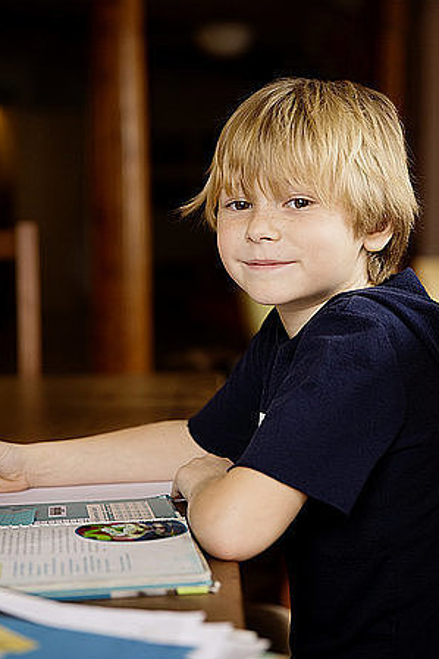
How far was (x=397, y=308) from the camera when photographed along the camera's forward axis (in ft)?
2.93

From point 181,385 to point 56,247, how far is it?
7619mm

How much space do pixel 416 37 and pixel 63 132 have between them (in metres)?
3.75

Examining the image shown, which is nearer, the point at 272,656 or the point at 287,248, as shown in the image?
the point at 272,656

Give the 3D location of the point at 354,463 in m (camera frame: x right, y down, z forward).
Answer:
(0.11, 0.11, 0.81)

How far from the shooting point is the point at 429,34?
22.2ft

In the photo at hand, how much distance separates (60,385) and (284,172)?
41.7 inches

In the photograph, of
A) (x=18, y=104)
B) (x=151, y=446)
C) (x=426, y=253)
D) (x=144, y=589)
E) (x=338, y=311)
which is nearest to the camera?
(x=144, y=589)

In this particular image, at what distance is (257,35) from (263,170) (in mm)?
7722

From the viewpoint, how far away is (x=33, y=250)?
2.38 m

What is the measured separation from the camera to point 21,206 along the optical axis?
29.1ft

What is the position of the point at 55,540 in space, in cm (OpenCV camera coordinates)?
(-13, 17, 80)

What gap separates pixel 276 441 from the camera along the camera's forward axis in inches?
30.8

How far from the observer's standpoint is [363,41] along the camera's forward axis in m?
6.48

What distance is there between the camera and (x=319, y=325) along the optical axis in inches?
34.6

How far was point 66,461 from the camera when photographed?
106 centimetres

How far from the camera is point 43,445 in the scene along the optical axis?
1056 mm

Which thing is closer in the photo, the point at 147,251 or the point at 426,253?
the point at 147,251

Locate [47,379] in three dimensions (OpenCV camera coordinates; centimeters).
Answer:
(-35, 10, 200)

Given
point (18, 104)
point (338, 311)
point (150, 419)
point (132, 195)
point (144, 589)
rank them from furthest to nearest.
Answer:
1. point (18, 104)
2. point (132, 195)
3. point (150, 419)
4. point (338, 311)
5. point (144, 589)

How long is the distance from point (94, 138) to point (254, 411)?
3.38 m

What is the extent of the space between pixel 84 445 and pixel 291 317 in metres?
0.27
